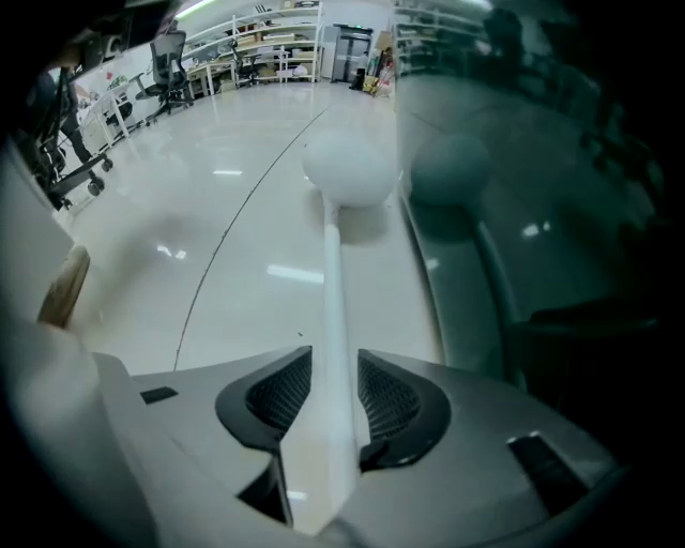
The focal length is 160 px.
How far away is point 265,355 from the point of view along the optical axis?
0.082 metres

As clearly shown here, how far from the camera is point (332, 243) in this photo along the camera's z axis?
15.6 centimetres

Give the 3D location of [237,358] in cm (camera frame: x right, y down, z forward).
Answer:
(-8.5, 7.6, 11.1)

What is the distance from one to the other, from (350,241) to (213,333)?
15.6 cm

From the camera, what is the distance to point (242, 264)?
14.5cm

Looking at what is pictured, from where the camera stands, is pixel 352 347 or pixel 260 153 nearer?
pixel 352 347

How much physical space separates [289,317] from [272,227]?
103mm

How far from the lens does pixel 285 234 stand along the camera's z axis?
167 mm

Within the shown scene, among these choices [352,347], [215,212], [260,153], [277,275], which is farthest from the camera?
[260,153]

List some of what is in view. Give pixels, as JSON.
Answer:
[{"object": "bathtub", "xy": [534, 214]}]

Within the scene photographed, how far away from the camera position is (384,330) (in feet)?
0.416

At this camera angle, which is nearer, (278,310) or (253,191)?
(278,310)

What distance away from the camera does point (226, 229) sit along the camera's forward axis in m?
0.166

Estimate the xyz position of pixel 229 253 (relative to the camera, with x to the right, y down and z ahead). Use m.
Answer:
(-0.115, -0.014, 0.150)

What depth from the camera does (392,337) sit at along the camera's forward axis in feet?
0.406

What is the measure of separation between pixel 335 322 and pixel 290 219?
0.125 m

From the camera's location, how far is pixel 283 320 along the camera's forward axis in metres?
0.123

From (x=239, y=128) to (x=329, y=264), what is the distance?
1.889 ft
